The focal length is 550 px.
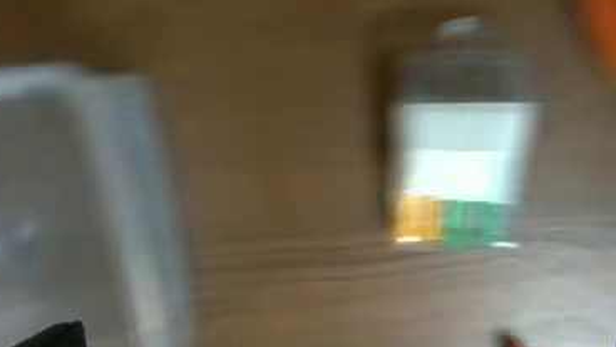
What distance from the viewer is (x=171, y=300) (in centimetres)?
34.2

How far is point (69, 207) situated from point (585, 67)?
0.310 metres

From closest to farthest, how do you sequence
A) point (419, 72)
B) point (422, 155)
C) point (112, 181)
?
1. point (422, 155)
2. point (419, 72)
3. point (112, 181)

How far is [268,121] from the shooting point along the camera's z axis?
31.2 centimetres

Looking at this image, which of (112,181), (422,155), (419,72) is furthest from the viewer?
(112,181)

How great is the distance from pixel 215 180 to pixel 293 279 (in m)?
0.077

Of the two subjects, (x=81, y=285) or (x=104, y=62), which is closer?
(x=104, y=62)

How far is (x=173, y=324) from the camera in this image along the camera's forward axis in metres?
0.346

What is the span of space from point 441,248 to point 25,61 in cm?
26.1

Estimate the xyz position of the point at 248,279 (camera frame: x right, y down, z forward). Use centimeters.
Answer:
(-3.5, 6.4, 33.7)

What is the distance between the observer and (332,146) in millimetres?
315

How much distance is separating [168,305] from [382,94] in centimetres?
18.3

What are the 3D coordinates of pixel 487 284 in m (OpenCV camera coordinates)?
(0.113, 0.069, 0.335)

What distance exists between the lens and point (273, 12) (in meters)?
0.296

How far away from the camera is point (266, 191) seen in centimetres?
32.3

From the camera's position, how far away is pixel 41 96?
312mm

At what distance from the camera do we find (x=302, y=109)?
0.310 m

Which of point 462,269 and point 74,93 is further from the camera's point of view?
point 462,269

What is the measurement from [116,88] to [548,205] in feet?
0.859

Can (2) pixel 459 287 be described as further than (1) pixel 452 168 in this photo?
Yes

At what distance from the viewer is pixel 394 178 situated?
1.046 ft

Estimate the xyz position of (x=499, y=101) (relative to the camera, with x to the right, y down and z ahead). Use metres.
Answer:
(0.111, -0.042, 0.306)
